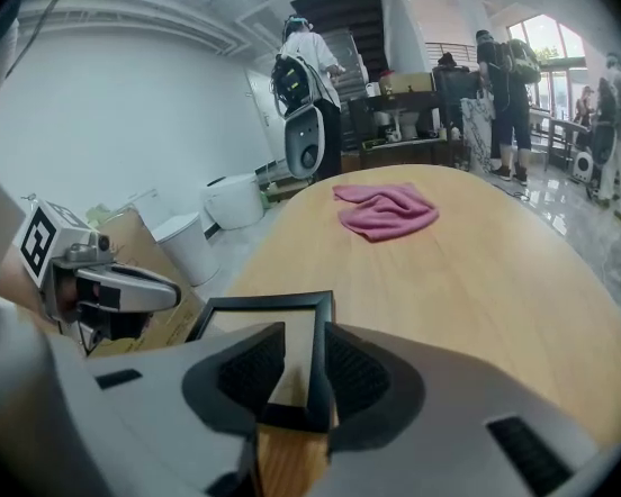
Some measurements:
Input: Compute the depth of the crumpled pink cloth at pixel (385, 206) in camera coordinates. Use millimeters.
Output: The camera is 251 mm from the crumpled pink cloth at pixel (385, 206).
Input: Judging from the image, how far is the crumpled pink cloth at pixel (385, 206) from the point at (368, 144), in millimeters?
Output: My estimate is 1878 mm.
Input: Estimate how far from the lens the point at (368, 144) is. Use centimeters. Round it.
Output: The depth is 168 cm.
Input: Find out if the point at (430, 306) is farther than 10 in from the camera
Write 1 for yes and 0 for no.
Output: 0
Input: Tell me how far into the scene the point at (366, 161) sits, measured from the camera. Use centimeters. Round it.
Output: I'd estimate 160 cm.
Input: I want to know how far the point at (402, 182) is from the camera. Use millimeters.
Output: 362 mm.
